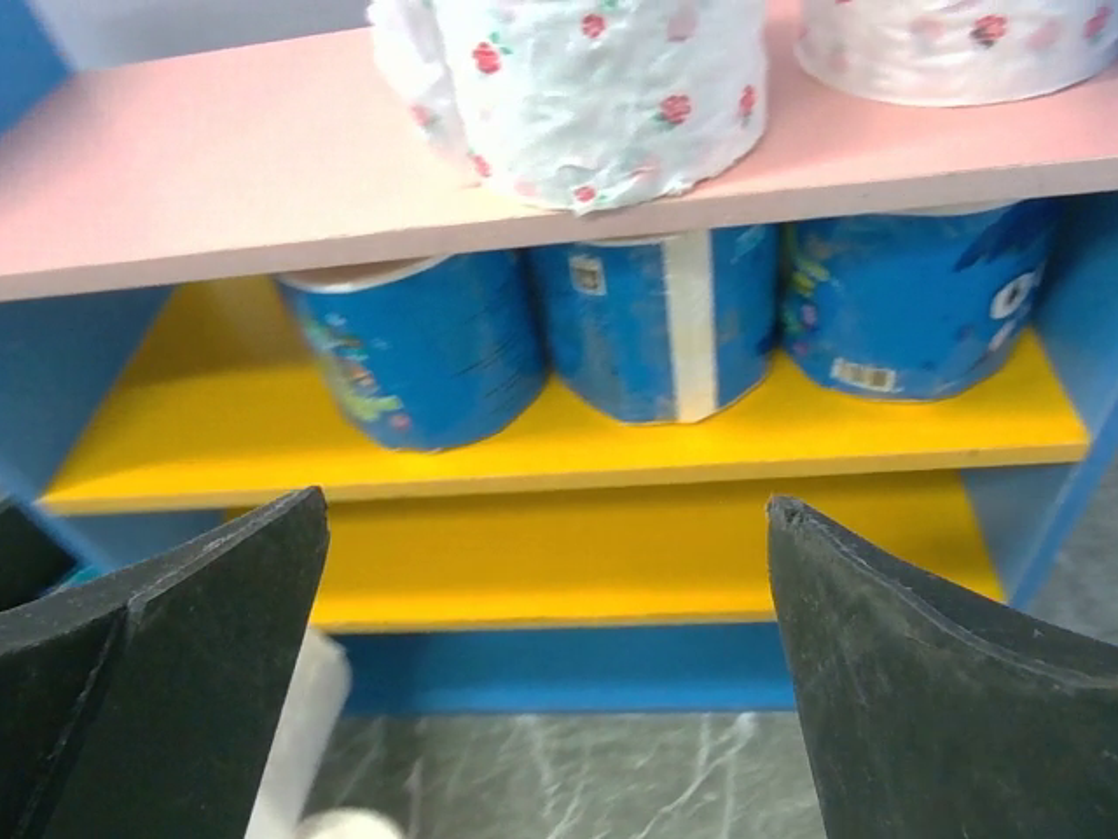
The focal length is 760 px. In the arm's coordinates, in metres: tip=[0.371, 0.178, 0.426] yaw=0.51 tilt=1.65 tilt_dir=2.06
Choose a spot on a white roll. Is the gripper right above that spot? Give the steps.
White roll: at (313, 734)
Where the gripper would land: (554, 551)
Error right in the image: about -0.204 m
Error up in the image: about 0.086 m, after correcting for the viewing angle (in raw pixels, the point is below the landing spot)
Image right, in the arm's axes = (cos(yaw), sin(yaw)) = (cos(0.51), sin(0.51)) = (0.873, 0.488)
Image up, in the arm's axes = (-sin(yaw), cos(yaw)) = (-0.488, 0.873)
Move = error right * image right + error up * image up = -0.204 * (0.873, 0.488) + 0.086 * (-0.488, 0.873) = (-0.220, -0.024) m
New position = tip + move = (0.371, 0.178) + (-0.220, -0.024) = (0.151, 0.154) m
Length of the move = sqrt((-0.220)^2 + (-0.024)^2) = 0.221 m
Lined up (within 0.02 m)? 0.221 >= 0.02, so no
